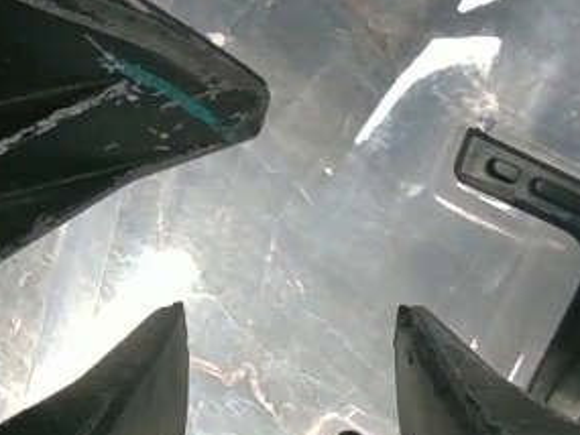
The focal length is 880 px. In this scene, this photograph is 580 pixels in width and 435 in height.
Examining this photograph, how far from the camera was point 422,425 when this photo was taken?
0.112 metres

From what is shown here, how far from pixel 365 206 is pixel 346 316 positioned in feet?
0.087

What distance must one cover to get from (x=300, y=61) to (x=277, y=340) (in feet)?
0.218

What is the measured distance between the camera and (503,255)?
0.577ft

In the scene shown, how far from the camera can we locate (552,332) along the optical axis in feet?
0.572

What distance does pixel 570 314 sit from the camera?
0.158 m

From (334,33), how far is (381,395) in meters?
0.081

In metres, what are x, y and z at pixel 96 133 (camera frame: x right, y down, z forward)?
(-0.031, -0.014, 0.143)

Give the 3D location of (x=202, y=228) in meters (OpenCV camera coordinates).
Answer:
(-0.021, 0.003, 0.214)

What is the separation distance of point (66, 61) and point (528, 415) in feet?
0.265

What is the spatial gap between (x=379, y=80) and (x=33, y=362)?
14.1 centimetres

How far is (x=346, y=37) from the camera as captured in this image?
0.600 feet

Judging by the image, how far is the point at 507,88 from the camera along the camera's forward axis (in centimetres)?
16.8

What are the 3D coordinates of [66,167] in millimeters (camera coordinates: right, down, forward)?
(-37, -8, 145)

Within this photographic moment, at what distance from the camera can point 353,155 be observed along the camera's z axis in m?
0.188

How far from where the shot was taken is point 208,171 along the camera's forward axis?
20.9 centimetres

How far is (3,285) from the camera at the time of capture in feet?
0.845
